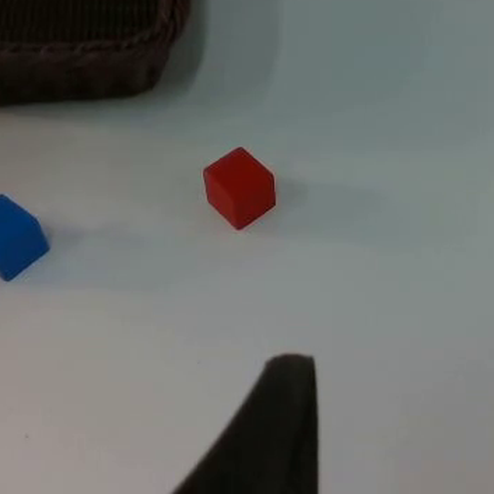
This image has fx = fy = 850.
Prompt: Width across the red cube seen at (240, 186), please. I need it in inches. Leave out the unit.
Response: 1.6

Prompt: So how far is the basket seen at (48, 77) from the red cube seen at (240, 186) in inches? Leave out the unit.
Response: 5.8

